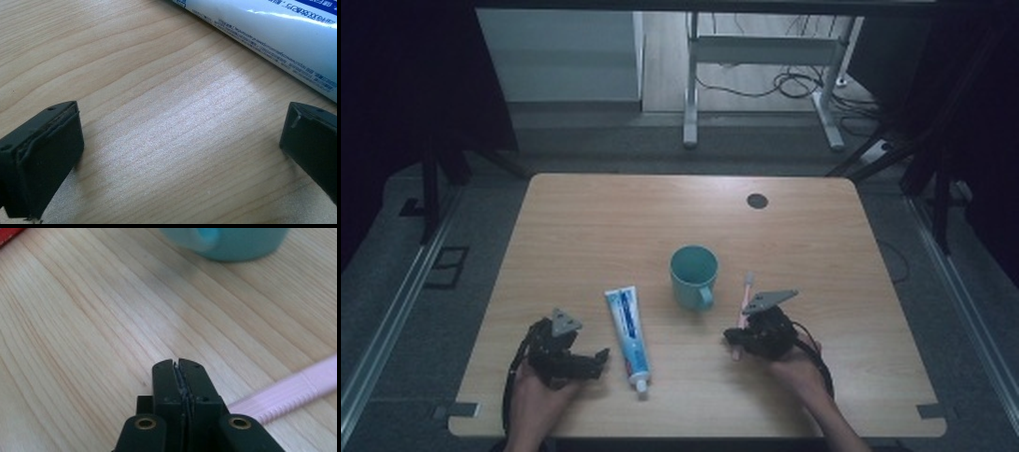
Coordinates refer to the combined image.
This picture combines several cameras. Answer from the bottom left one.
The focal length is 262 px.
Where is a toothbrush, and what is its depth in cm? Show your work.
Location: (320, 382)
Edge pixels: (315, 363), (329, 391)
Size in pixels = sqrt((329 - 315)^2 + (391 - 363)^2) = 31 px
Real size ≈ 1.3 cm
Distance = focal length * real size / size in pixels = 262 * 1.3 / 31 = 11.0 cm
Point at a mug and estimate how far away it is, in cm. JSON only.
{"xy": [235, 238], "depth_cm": 12.6}
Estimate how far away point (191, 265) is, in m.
0.145
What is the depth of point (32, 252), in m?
0.168
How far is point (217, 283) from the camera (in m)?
0.138
